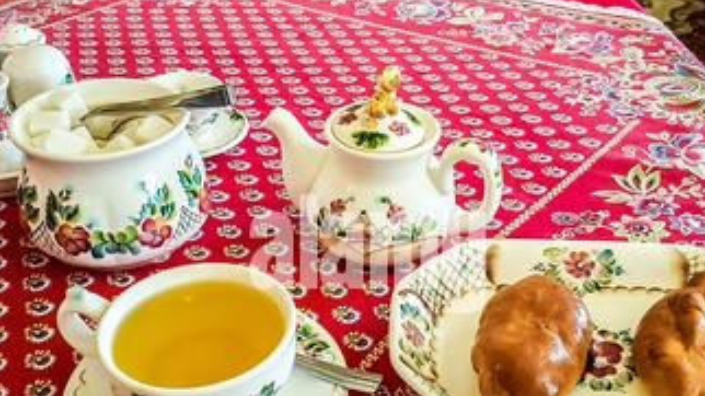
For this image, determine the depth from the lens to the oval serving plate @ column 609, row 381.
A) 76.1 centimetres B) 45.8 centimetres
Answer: A) 76.1 centimetres
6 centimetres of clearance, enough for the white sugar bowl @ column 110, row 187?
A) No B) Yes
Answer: A) No
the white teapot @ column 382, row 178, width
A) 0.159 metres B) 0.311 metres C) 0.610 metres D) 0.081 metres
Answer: A) 0.159 metres
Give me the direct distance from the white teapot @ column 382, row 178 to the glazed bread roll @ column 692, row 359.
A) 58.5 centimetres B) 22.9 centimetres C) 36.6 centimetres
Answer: B) 22.9 centimetres
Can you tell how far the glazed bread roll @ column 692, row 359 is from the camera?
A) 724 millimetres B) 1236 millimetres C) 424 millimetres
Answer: A) 724 millimetres
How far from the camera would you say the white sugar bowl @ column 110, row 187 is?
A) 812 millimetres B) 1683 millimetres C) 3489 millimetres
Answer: A) 812 millimetres
